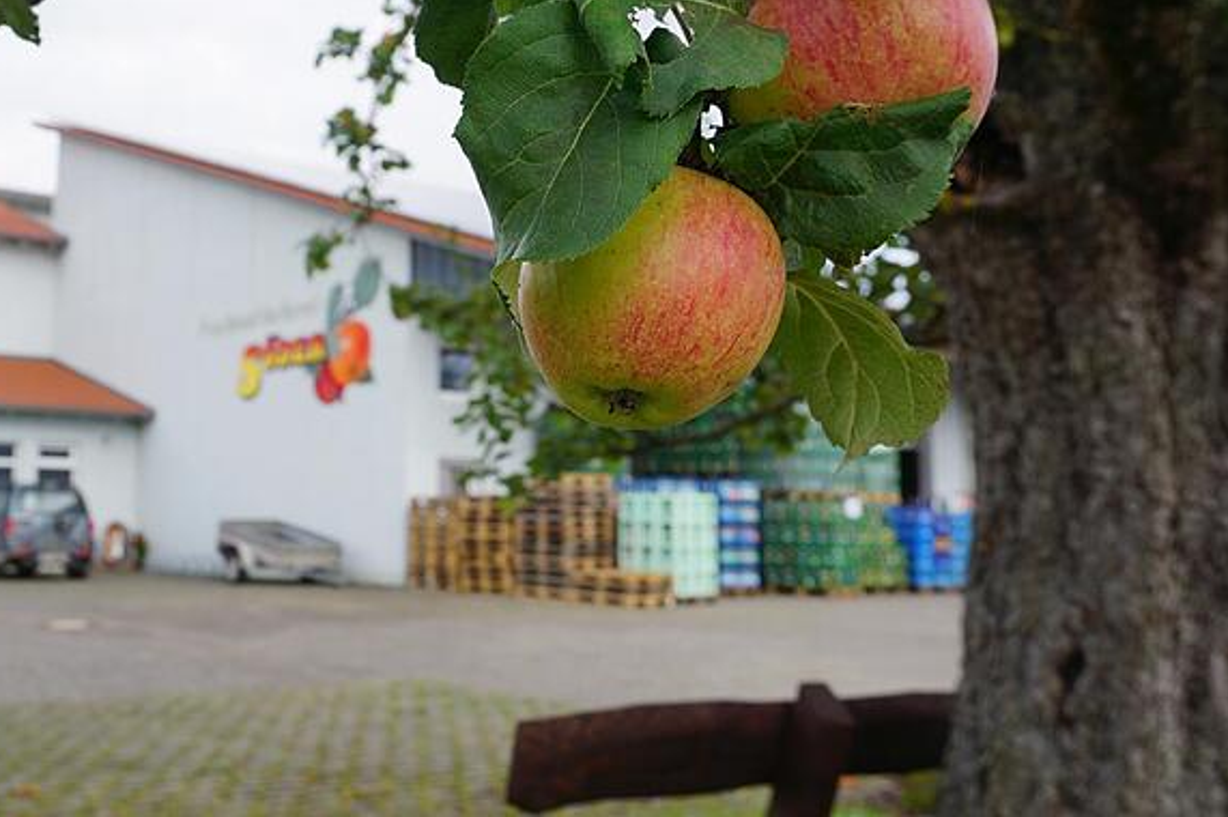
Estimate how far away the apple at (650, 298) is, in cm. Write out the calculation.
Endpoints: (544, 382), (778, 235)
Real size ≈ 13.3 cm
Apparent size = sqrt((778 - 544)^2 + (382 - 235)^2) = 276 px
Focal length ≈ 1340 px
Depth = focal length * real size / apparent size = 1340 * 13.3 / 276 = 64.6 cm
